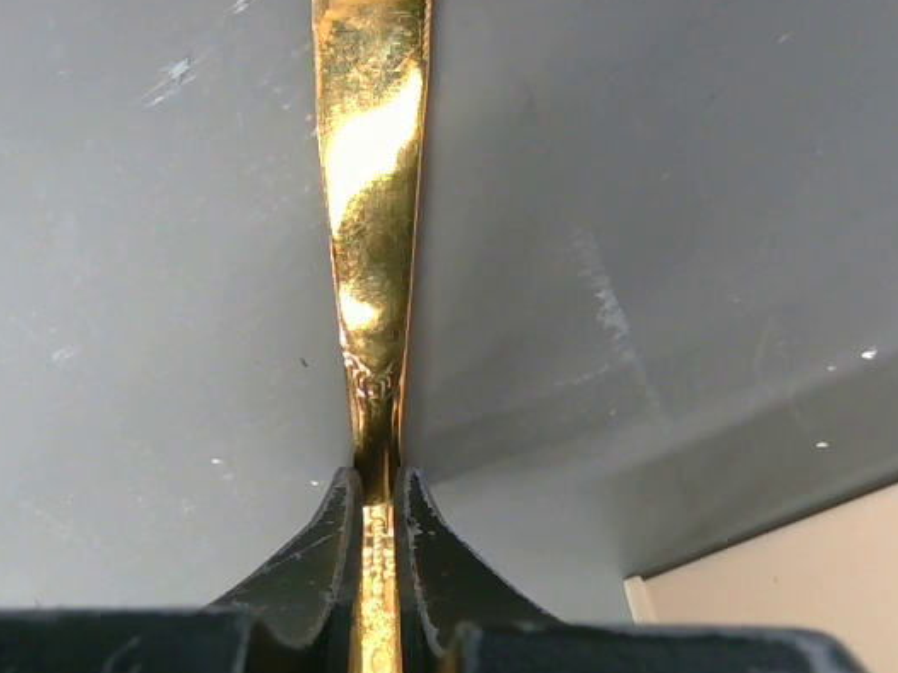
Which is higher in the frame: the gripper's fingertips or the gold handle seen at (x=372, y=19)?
The gold handle seen at (x=372, y=19)
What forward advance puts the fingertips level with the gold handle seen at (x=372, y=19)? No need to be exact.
0.04 m
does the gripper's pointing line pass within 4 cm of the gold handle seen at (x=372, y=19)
No
